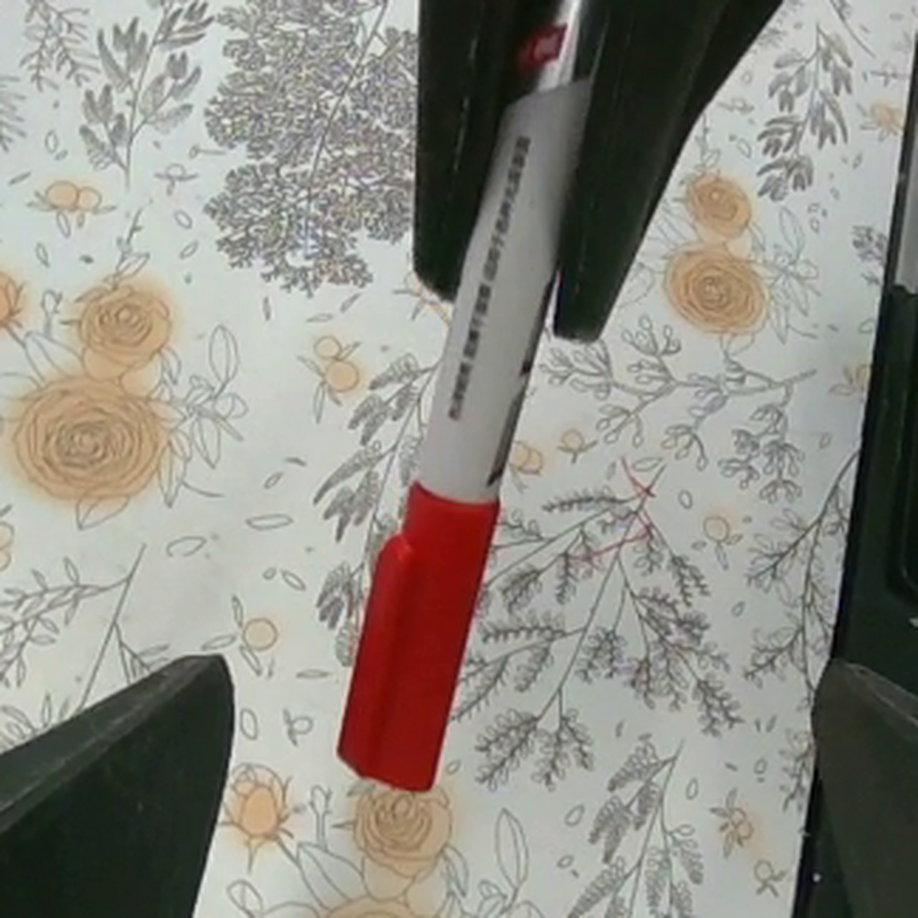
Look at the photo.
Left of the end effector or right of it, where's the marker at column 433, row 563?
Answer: left
